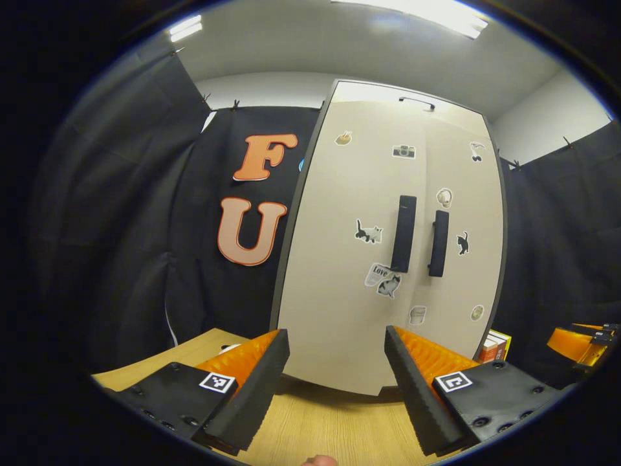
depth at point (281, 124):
99.5 cm
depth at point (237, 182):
96.1 cm
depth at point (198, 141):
96.4 cm
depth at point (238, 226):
91.9 cm
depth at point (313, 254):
38.5 cm
